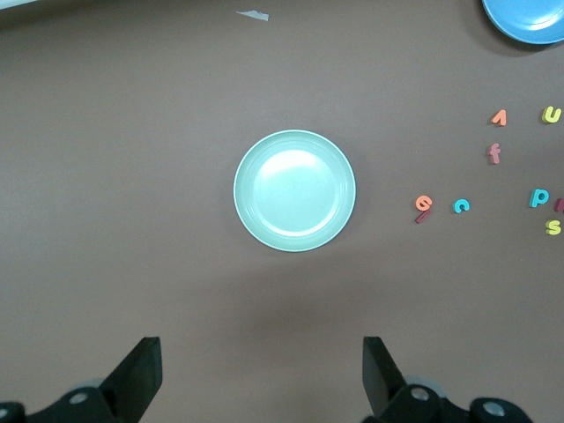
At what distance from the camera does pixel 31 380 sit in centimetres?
61.7

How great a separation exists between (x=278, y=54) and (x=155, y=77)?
0.683 feet

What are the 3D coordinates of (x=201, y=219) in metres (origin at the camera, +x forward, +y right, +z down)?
(0.587, -0.143, 0.008)

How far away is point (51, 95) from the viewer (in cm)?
57.3

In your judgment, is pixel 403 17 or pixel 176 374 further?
pixel 176 374

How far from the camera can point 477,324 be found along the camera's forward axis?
0.59m

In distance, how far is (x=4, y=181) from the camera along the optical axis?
587 mm

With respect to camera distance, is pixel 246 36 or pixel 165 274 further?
pixel 165 274

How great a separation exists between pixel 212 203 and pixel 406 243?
0.34 meters

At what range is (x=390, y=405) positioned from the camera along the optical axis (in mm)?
102

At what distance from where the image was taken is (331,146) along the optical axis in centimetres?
54.7

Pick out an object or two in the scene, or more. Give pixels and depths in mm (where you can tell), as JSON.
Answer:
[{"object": "maroon letter", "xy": [559, 205]}, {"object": "blue plate", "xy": [530, 18], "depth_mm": 546}]

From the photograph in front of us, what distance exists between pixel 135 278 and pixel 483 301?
61.0cm

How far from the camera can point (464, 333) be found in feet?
1.95

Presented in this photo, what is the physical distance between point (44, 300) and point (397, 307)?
2.054 ft

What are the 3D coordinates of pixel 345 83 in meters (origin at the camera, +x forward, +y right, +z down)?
(0.563, 0.101, -0.219)

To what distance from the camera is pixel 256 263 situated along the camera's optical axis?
591mm
